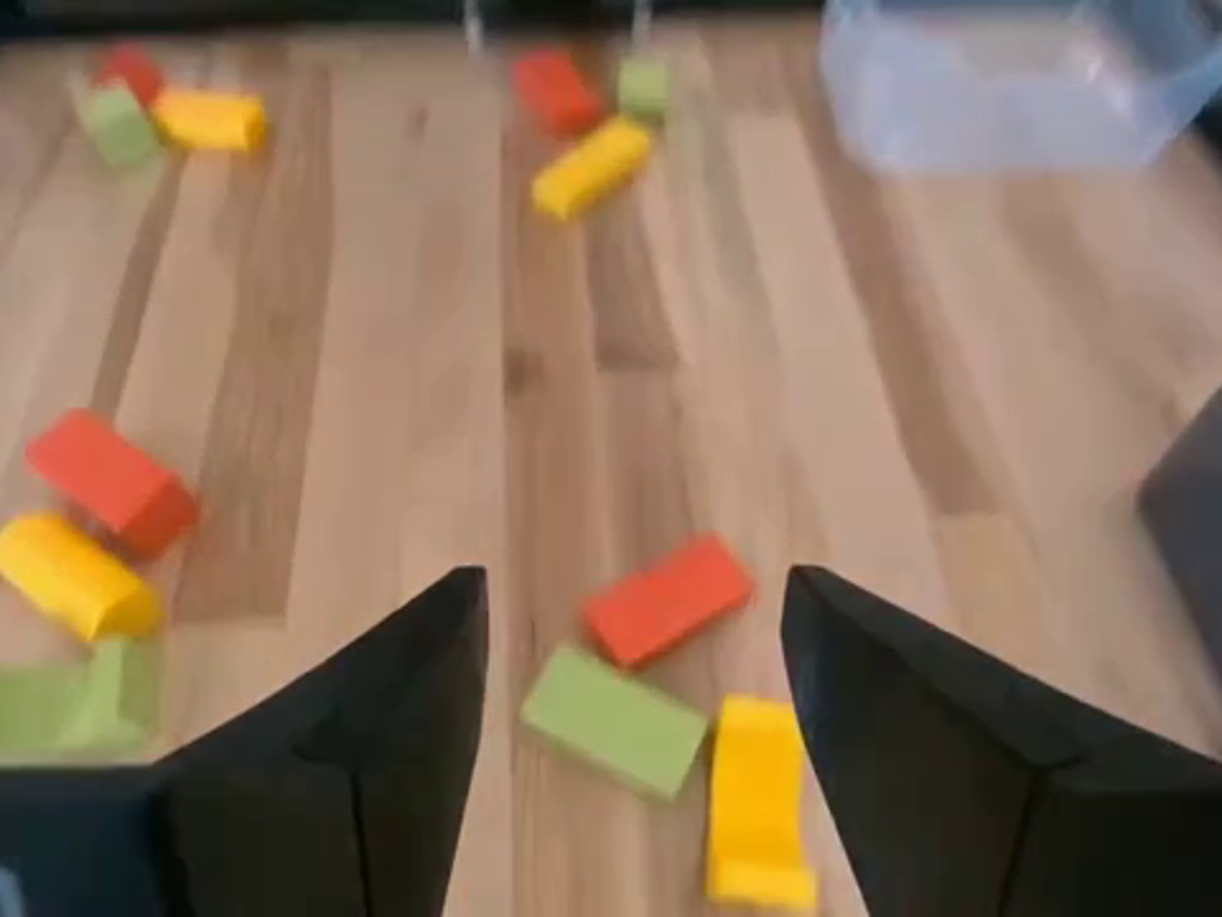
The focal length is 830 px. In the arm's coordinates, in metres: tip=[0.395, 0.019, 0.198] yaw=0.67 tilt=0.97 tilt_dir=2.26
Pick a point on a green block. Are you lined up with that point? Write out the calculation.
Green block: pixel (619, 724)
Where the gripper would land if lowered straight down: (611, 870)
Error right in the image ~ 0.004 m
Error up in the image ~ 0.044 m
Image right, in the arm's axes = (cos(yaw), sin(yaw)) = (cos(0.67), sin(0.67)) = (0.784, 0.621)
Image up, in the arm's axes = (-sin(yaw), cos(yaw)) = (-0.621, 0.784)
Move = error right * image right + error up * image up = 0.004 * (0.784, 0.621) + 0.044 * (-0.621, 0.784) = (-0.024, 0.037) m
Target = tip + move = (0.395, 0.019) + (-0.024, 0.037) = (0.371, 0.056) m
Length of the move = sqrt((-0.024)**2 + 0.037**2) = 0.044 m
Lined up (within 0.02 m)? 0.044 >= 0.02, so no
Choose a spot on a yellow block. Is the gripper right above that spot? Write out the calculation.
Yellow block: pixel (67, 574)
Where the gripper would land if lowered straight down: (611, 870)
Error right in the image ~ -0.202 m
Error up in the image ~ 0.093 m
Image right, in the arm's axes = (cos(yaw), sin(yaw)) = (cos(0.67), sin(0.67)) = (0.784, 0.621)
Image up, in the arm's axes = (-sin(yaw), cos(yaw)) = (-0.621, 0.784)
Move = error right * image right + error up * image up = -0.202 * (0.784, 0.621) + 0.093 * (-0.621, 0.784) = (-0.216, -0.053) m
Target = tip + move = (0.395, 0.019) + (-0.216, -0.053) = (0.179, -0.034) m
Length of the move = sqrt((-0.216)**2 + (-0.053)**2) = 0.222 m
Lined up (within 0.02 m)? 0.222 >= 0.02, so no
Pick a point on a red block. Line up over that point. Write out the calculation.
Red block: pixel (665, 599)
Where the gripper would land if lowered straight down: (611, 870)
Error right in the image ~ 0.022 m
Error up in the image ~ 0.091 m
Image right, in the arm's axes = (cos(yaw), sin(yaw)) = (cos(0.67), sin(0.67)) = (0.784, 0.621)
Image up, in the arm's axes = (-sin(yaw), cos(yaw)) = (-0.621, 0.784)
Move = error right * image right + error up * image up = 0.022 * (0.784, 0.621) + 0.091 * (-0.621, 0.784) = (-0.039, 0.085) m
Target = tip + move = (0.395, 0.019) + (-0.039, 0.085) = (0.356, 0.104) m
Length of the move = sqrt((-0.039)**2 + 0.085**2) = 0.094 m
Lined up to begin with (within 0.02 m)? 0.094 >= 0.02, so no
